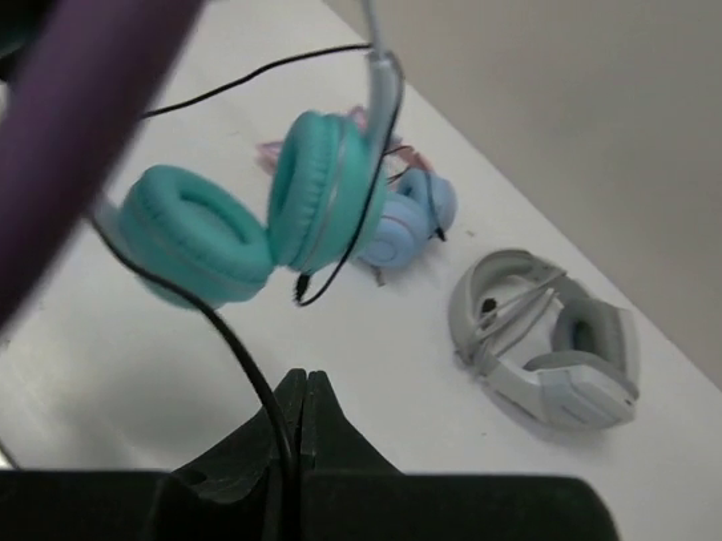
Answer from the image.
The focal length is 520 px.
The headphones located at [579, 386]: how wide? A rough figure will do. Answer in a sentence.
The real-world width of the headphones located at [579, 386] is close to 22 cm.
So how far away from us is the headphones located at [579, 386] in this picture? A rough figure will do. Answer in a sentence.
From where the picture was taken, the headphones located at [579, 386] is about 50 cm away.
